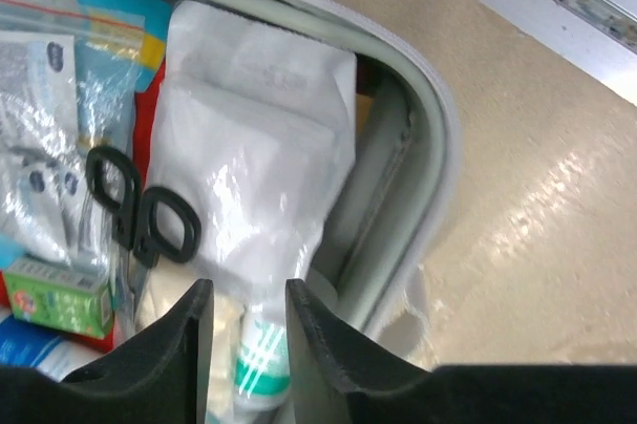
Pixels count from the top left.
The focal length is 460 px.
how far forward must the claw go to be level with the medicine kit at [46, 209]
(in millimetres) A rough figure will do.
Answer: About 63 millimetres, forward only.
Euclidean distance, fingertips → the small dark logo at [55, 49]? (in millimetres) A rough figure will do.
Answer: I estimate 129 millimetres.
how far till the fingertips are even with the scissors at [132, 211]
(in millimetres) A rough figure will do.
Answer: About 53 millimetres.
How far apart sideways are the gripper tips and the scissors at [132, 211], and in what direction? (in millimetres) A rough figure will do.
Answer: 51 millimetres to the left, more or less.
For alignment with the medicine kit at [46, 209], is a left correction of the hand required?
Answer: yes
